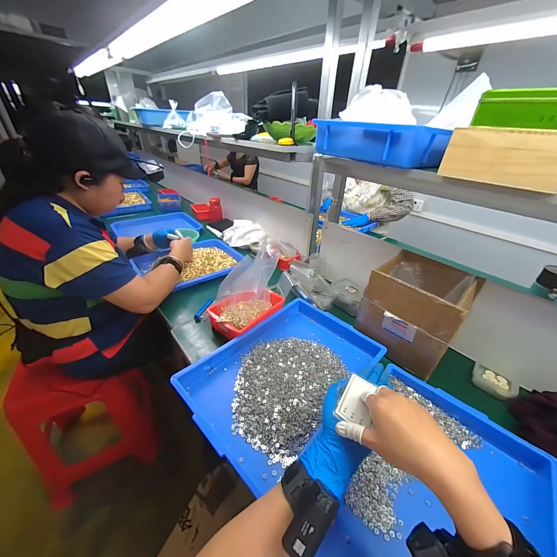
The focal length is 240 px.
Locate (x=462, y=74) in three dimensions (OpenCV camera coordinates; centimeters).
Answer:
(118.3, -130.9, 155.5)

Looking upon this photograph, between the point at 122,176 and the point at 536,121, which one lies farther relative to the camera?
the point at 122,176

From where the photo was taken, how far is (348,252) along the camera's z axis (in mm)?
822

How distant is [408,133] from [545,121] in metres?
0.18

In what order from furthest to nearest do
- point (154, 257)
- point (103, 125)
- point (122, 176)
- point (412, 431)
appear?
1. point (154, 257)
2. point (122, 176)
3. point (103, 125)
4. point (412, 431)

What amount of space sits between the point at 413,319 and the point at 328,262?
39.0 centimetres

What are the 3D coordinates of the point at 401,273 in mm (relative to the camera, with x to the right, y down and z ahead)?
(336, -14, 664)

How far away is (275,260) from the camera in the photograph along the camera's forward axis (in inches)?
23.83

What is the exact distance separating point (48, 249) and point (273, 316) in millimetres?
569

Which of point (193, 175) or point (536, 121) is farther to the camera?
point (193, 175)

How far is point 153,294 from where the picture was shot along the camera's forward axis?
2.333 ft

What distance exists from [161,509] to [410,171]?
1584 mm

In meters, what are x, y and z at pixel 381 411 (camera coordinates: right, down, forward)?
(0.122, 0.158, 0.287)

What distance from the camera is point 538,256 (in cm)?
164.9

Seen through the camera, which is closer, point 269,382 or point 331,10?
point 269,382

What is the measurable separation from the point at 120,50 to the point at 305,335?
5.429ft

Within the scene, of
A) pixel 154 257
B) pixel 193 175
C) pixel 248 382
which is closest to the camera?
pixel 248 382

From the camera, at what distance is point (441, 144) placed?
47.3 cm

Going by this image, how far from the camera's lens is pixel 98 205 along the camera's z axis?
694 millimetres

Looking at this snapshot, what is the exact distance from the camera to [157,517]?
105.7cm

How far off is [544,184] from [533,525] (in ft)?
1.68

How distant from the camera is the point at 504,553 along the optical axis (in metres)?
0.20

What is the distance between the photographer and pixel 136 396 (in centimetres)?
107.3
